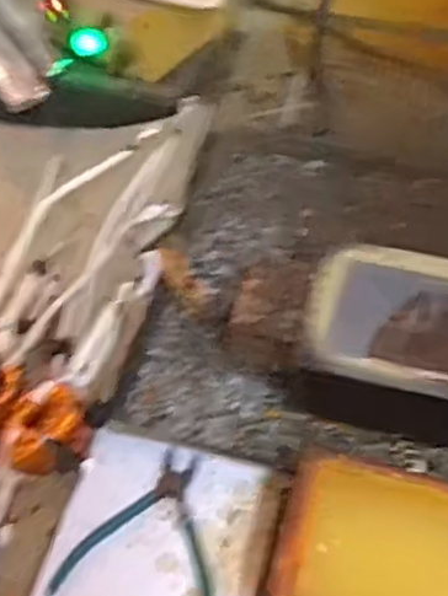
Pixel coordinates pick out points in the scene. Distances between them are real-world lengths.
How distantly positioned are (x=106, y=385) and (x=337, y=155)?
0.40m

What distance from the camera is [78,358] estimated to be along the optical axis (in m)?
0.72

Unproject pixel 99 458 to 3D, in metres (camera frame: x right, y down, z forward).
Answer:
(-0.102, 0.132, 0.672)

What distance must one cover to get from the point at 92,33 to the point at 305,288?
437 mm

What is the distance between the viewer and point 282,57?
103.4 cm

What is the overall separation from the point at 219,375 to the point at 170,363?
0.04 m

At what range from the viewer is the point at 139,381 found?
722 millimetres

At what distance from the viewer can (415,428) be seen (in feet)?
2.25

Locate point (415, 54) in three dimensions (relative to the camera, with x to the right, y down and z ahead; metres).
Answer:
(0.244, -0.311, 1.054)

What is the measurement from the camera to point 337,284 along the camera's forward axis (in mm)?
676

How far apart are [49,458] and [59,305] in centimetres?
17.3

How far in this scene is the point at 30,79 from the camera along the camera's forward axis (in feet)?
2.95

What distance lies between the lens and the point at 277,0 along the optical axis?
1.03 meters

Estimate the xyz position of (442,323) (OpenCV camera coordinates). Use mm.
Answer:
(177, 21, 669)

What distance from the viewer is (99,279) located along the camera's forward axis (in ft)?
2.60

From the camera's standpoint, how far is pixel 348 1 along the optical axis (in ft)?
3.37
